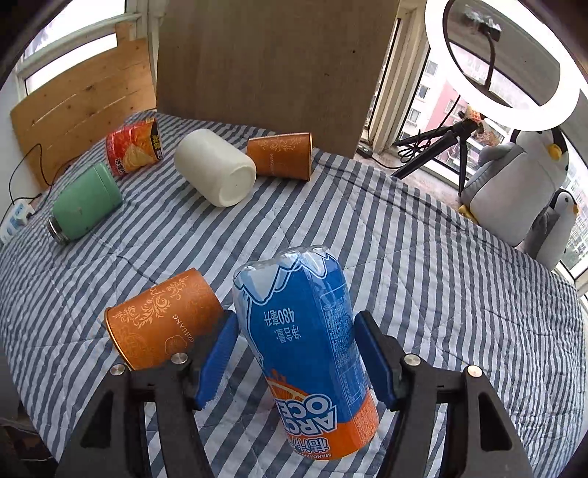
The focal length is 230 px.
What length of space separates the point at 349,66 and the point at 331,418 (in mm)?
427

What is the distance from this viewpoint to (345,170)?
0.331m

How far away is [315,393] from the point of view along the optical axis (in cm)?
9.6

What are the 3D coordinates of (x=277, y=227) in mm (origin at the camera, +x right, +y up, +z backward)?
(-20, 32, -261)

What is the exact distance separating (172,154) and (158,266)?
0.236m

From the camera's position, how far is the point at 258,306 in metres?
0.105

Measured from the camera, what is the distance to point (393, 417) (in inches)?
6.00

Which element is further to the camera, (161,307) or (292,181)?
(292,181)

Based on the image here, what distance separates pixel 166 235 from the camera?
239mm

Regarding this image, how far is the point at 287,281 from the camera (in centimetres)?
10.3

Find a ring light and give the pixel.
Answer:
[499, 63]

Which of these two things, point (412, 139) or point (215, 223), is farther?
point (412, 139)

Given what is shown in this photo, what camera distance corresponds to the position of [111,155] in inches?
9.48

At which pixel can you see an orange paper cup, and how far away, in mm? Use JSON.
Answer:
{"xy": [161, 324], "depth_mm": 129}

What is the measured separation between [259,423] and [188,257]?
0.178 m

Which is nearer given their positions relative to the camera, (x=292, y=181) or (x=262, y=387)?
(x=262, y=387)

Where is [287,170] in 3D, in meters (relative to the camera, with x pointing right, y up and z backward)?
(-0.010, 0.111, -0.282)

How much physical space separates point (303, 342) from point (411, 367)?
5.0 centimetres

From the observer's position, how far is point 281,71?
30.5 cm
